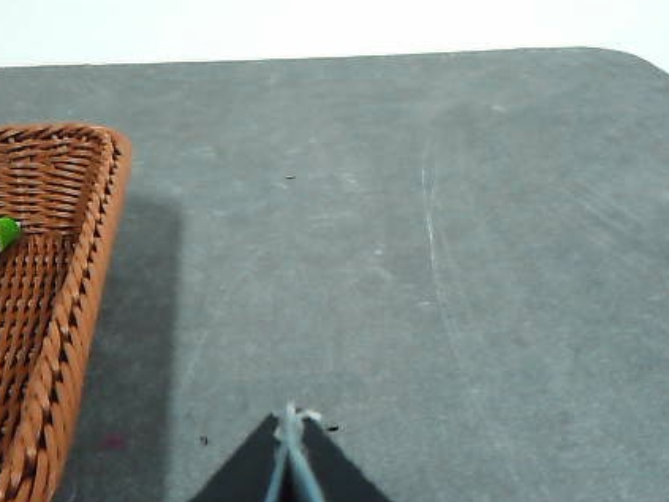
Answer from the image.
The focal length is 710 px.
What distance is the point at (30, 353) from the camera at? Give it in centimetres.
31.1 centimetres
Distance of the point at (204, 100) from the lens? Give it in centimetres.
63.7 centimetres
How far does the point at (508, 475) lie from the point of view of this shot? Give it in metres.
0.276 metres
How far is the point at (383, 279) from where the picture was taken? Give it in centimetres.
39.4 centimetres
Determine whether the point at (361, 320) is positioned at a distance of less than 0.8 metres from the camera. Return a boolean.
true
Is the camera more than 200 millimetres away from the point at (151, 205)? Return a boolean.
true
